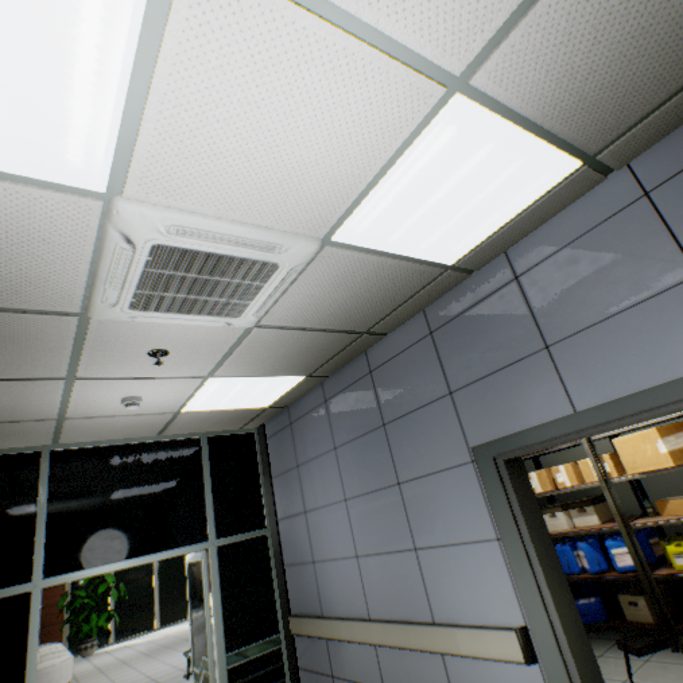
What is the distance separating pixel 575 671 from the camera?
93.4 inches

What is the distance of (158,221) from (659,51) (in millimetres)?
2116

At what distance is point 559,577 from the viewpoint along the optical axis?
260cm

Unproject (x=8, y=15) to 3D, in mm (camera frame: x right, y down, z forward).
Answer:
(-857, -843, 1095)

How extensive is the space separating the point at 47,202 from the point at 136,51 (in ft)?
2.49

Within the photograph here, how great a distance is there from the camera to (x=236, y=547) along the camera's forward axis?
16.9 ft

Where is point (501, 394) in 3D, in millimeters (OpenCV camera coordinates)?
(1046, 338, 2799)

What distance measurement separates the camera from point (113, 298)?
89.6 inches

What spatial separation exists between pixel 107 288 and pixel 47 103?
1.03m

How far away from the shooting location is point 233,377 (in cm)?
393

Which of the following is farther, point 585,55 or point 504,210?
point 504,210

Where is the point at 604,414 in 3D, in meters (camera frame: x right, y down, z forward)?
(1.38, 0.38, 2.25)

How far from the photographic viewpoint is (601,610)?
5158 mm

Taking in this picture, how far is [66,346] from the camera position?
2.76 metres

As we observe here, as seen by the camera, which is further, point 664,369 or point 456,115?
point 664,369

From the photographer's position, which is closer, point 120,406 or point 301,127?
point 301,127

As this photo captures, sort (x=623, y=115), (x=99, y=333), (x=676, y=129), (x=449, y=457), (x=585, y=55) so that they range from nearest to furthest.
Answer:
(x=585, y=55), (x=623, y=115), (x=676, y=129), (x=99, y=333), (x=449, y=457)

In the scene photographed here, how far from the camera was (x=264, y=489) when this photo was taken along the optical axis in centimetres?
557

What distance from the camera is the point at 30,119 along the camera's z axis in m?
1.36

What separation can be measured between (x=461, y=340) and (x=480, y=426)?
0.61 m

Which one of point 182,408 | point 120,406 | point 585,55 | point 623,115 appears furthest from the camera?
point 182,408

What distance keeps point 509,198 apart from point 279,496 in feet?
14.2

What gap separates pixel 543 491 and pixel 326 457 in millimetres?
3195
